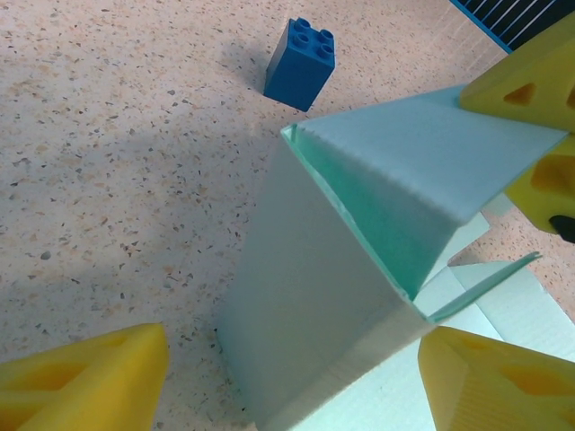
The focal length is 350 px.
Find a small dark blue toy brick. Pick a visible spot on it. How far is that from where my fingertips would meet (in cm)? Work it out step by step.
Where the fingertips would meet: pixel (292, 343), depth ≈ 9.3 cm
Small dark blue toy brick: pixel (302, 63), depth ≈ 20.7 cm
Ahead = object depth - fingertip depth = 20.7 - 9.3 = 11.4 cm
Right of the fingertips ≈ 0.8 cm
Down from the fingertips ≈ -12.4 cm
Straight-line distance = √(ahead² + right² + down²) = √(11.4² + 0.8² + (-12.4)²) = 16.9 cm
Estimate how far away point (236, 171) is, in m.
0.19
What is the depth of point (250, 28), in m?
0.26
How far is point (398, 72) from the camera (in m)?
0.32
